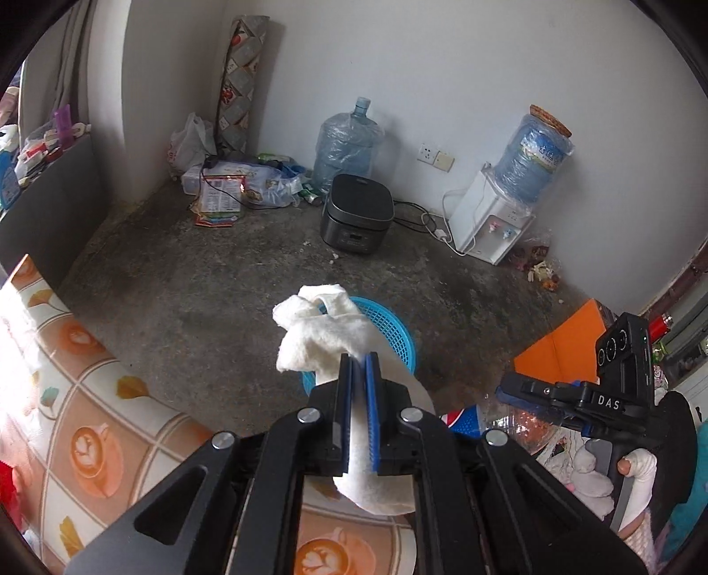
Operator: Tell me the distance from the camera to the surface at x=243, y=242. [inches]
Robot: 35.5 inches
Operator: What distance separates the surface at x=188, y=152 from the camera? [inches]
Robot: 35.7 inches
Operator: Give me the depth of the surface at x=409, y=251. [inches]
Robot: 44.5 inches
